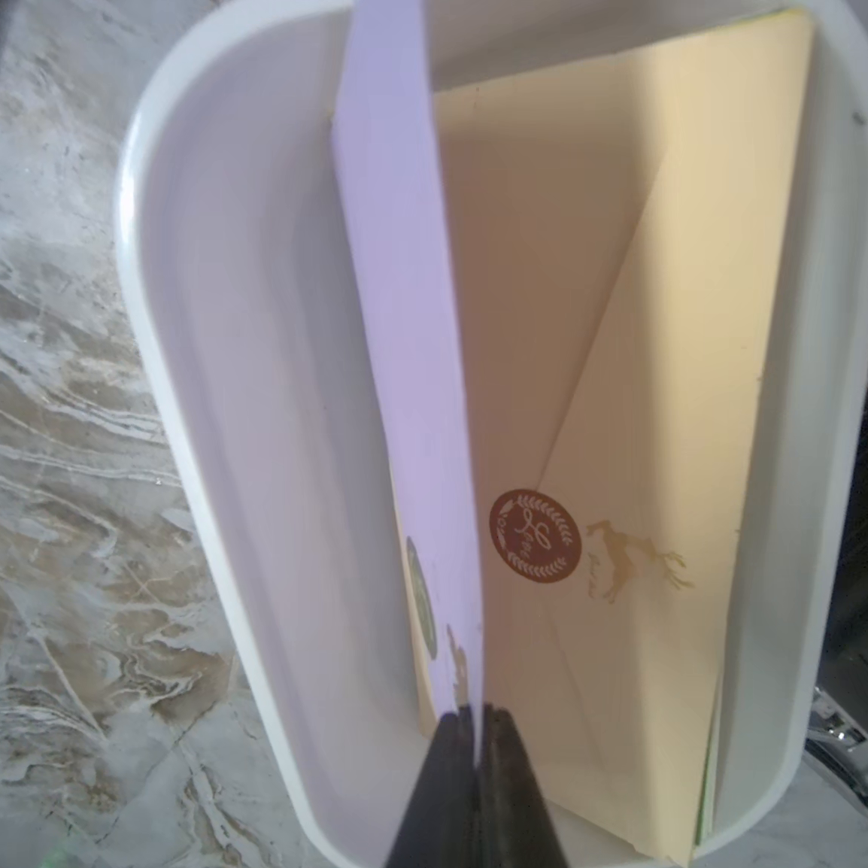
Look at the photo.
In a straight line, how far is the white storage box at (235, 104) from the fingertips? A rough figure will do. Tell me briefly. About 129 mm straight-line.
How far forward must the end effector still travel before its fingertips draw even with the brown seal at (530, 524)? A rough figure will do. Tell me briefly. 56 mm forward.
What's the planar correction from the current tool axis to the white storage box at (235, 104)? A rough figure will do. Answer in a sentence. Move 52 mm left and 101 mm up.
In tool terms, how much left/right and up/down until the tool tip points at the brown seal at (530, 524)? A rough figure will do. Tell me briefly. About 14 mm right and 7 mm up.
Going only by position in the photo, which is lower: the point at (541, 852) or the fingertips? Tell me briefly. The point at (541, 852) is lower in the photo.
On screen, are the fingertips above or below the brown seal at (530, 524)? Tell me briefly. In the picture, the fingertips are below the brown seal at (530, 524).
